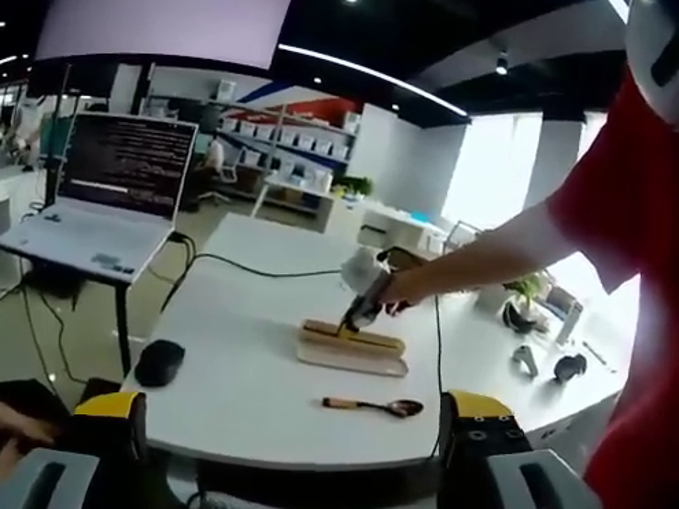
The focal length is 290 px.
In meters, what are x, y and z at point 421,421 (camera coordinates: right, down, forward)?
(0.155, 0.294, 0.442)

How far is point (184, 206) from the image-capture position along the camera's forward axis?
3.821 m

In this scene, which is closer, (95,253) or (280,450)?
(280,450)

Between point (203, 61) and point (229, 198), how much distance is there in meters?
4.516

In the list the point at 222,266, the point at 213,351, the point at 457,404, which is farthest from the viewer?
the point at 222,266

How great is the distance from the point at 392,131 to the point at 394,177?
3.065ft

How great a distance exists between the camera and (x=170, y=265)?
2.236 metres

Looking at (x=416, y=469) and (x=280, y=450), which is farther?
(x=416, y=469)

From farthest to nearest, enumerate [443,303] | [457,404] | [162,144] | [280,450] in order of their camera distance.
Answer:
[443,303], [162,144], [280,450], [457,404]

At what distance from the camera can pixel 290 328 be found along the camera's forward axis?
60.2 cm

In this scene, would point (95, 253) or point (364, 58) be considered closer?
point (95, 253)

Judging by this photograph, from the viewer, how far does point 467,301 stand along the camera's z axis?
3.884 ft

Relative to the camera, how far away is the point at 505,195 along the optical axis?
3.433 metres

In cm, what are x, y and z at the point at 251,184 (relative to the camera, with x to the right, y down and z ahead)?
(-151.1, -123.2, 481.3)

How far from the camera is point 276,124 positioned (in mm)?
4628

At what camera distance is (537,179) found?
286.9 cm

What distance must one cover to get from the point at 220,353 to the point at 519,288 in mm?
1186

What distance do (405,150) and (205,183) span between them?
3.784m

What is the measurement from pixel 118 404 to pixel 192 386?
348 mm

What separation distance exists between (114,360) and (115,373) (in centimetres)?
10.6

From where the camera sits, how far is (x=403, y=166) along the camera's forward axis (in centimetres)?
552.2

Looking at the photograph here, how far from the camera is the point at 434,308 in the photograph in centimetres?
97.9

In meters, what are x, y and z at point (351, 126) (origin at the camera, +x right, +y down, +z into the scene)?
(0.271, -2.355, 5.030)
